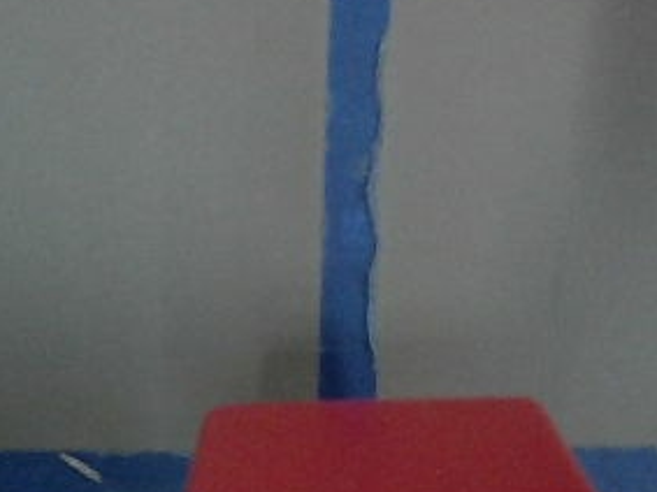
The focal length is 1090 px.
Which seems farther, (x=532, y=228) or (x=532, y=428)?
(x=532, y=228)

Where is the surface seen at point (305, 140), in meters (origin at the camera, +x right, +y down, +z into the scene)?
(-0.004, -0.017, 0.177)

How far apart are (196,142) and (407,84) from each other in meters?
0.04

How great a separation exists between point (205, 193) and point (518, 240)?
53mm

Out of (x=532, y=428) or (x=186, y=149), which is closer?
(x=532, y=428)

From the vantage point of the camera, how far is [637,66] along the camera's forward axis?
0.586ft

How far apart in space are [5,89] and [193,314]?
0.155ft

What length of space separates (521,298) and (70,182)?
0.254ft

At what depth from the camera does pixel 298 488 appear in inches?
5.15

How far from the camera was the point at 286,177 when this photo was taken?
0.18 meters

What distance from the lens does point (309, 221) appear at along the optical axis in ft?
0.59

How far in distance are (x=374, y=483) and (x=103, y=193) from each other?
0.233 ft

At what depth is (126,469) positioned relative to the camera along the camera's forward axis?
0.607 ft

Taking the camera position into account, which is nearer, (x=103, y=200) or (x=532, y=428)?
(x=532, y=428)

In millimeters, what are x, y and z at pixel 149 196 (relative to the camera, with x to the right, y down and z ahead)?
(-29, -8, 176)

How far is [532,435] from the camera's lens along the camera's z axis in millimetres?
143

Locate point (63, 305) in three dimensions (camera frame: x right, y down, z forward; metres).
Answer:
(-0.044, 0.010, 0.178)

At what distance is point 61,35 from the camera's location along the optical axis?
170mm

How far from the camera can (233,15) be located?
17.2 centimetres

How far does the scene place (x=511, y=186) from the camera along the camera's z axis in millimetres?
181
